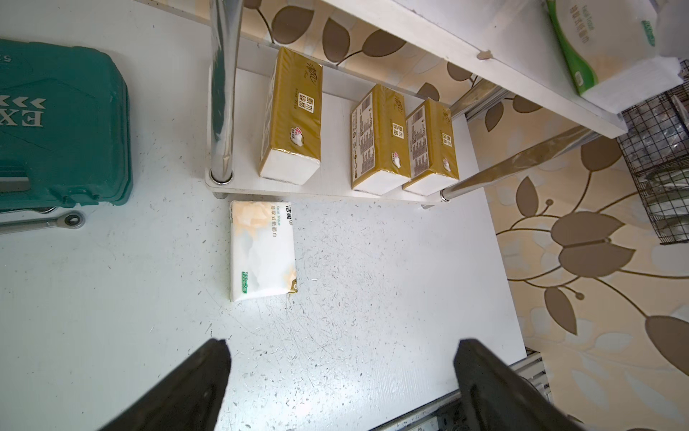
what sideways move puts the gripper in line with the wrench near x=73, y=219?
341mm to the left or so.
How big is the sideways gap from the hand to the green tool case near x=65, y=157, and which way?
314mm to the left to line up with the green tool case near x=65, y=157.
With 130mm more along my pointing direction, would I still be short of the green tool case near x=65, y=157?
yes
Where is the green tool case near x=65, y=157 vertically relative to where my hand is pointing, in the wrist camera image?
It's 19mm up.
If the hand keeps moving straight where it points, how far until the fingertips are level with the wrench near x=73, y=219?
206mm along the approach axis.
